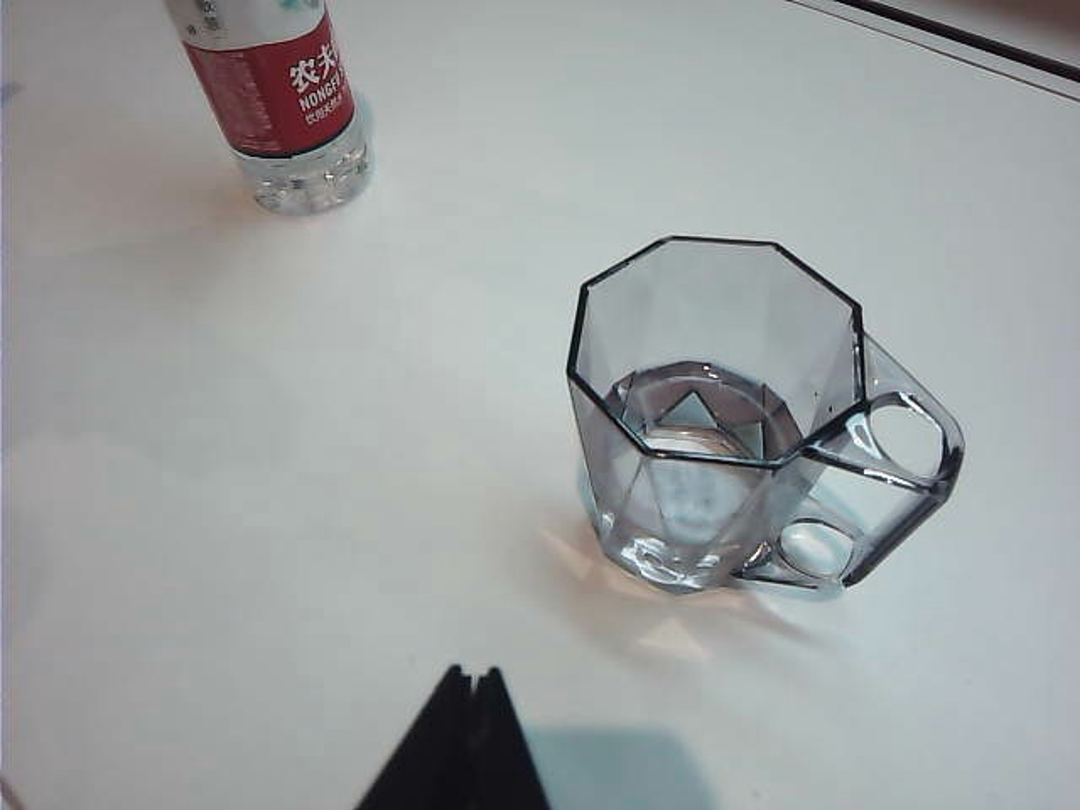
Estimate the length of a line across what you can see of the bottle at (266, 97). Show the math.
Actual size: about 6.2 cm
Endpoints: (215, 116), (346, 70)
Size in pixels = sqrt((346 - 215)^2 + (116 - 70)^2) = 139 px
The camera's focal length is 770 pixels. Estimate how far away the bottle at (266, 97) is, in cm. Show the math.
Distance = focal length * actual size / size in pixels = 770 * 6.2 / 139 = 34.3 cm
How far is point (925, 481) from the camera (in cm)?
19.4
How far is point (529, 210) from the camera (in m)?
0.39
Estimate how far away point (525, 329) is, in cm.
34.1
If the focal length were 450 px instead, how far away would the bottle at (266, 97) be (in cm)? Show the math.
Distance = focal length * actual size / size in pixels = 450 * 6.2 / 139 = 20.1 cm
